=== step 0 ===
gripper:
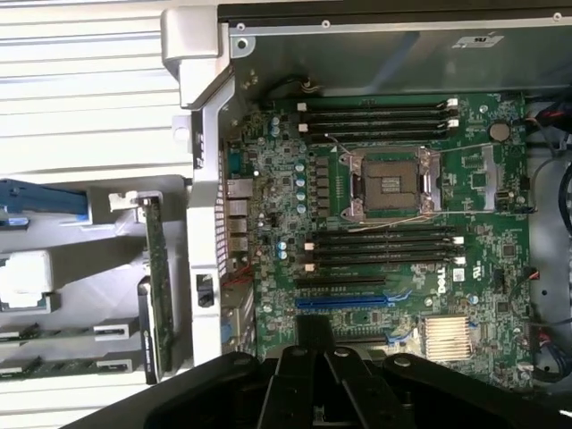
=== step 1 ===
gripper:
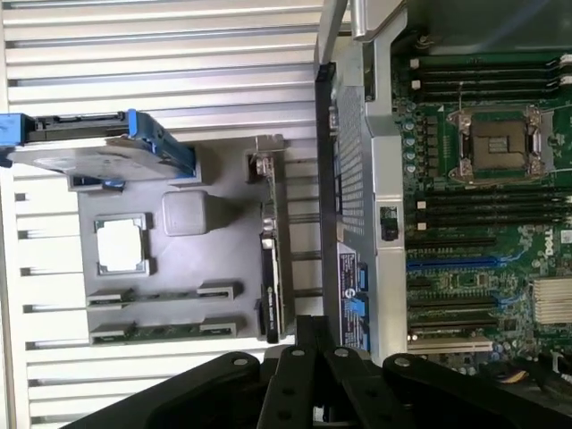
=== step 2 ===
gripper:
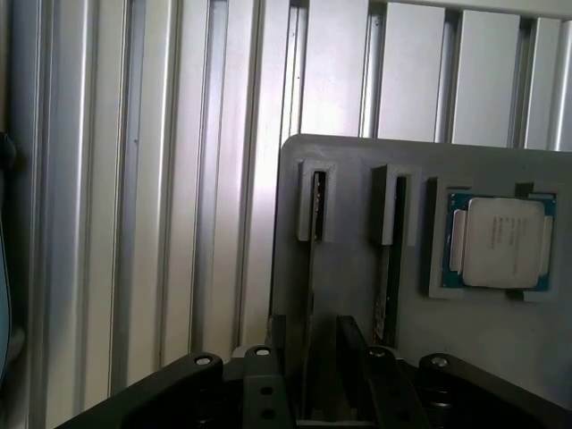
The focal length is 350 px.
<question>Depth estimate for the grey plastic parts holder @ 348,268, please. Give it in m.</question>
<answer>0.175 m</answer>
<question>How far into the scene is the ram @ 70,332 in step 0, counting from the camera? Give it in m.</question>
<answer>0.369 m</answer>
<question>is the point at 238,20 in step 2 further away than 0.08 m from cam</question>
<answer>yes</answer>
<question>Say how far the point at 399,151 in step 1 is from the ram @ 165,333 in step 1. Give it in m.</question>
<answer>0.288 m</answer>
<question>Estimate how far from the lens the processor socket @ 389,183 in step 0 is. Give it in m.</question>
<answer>0.355 m</answer>
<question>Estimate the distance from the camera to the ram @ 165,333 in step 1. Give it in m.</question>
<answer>0.355 m</answer>
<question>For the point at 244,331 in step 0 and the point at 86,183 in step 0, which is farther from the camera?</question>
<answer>the point at 86,183 in step 0</answer>
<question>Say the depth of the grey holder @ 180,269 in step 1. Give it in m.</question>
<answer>0.363 m</answer>
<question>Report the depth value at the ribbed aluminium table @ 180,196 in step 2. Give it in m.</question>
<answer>0.179 m</answer>
